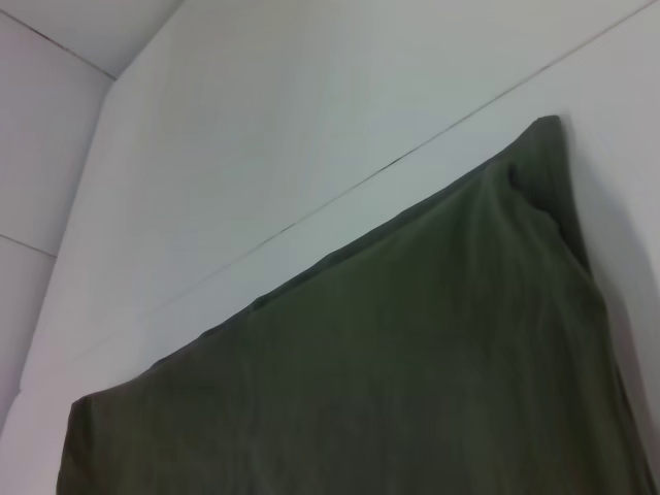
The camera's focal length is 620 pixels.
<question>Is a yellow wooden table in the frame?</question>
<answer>no</answer>
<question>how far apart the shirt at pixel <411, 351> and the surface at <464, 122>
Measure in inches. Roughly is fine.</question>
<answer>~6 in</answer>
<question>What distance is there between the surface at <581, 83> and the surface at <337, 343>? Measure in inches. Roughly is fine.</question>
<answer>~8 in</answer>
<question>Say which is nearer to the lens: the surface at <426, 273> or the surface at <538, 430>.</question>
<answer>the surface at <538, 430></answer>
